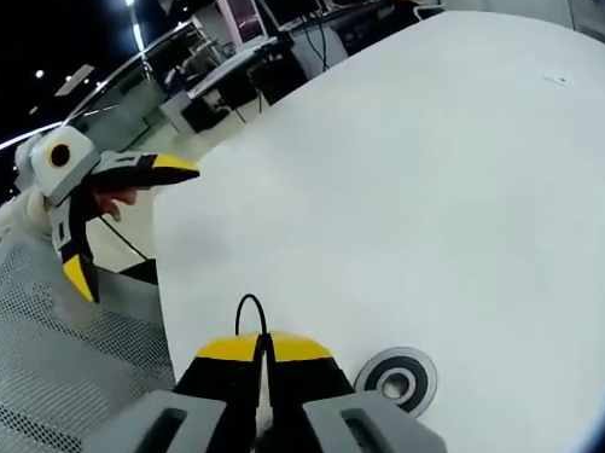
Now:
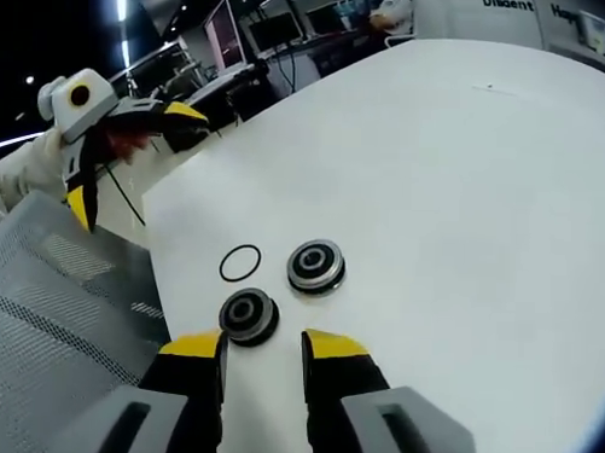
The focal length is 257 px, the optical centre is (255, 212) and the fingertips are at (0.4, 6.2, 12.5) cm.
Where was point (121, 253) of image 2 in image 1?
[119, 297]
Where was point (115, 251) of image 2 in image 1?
[112, 296]
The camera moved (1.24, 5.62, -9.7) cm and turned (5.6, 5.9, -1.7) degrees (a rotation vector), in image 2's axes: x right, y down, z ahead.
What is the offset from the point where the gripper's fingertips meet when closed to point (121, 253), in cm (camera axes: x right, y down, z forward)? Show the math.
In image 1: (119, 297)
Lens distortion: too large to triangulate
Estimated depth ≈ 31.6 cm
Right of the camera ≈ -18.5 cm
Down from the camera ≈ 5.6 cm
From the fingertips = (right, down, depth) − fingertips = (-18.5, 5.6, 31.6) − (0.4, 6.2, 12.5) = (-18.9, -0.6, 19.1) cm
Between the fingers? no
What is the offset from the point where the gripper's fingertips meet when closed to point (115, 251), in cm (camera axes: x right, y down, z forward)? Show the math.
In image 1: (112, 296)
Lens distortion: too large to triangulate
Estimated depth ≈ 30.8 cm
Right of the camera ≈ -19.1 cm
Down from the camera ≈ 5.4 cm
From the fingertips = (right, down, depth) − fingertips = (-19.1, 5.4, 30.8) − (0.4, 6.2, 12.5) = (-19.5, -0.8, 18.3) cm
Between the fingers? no
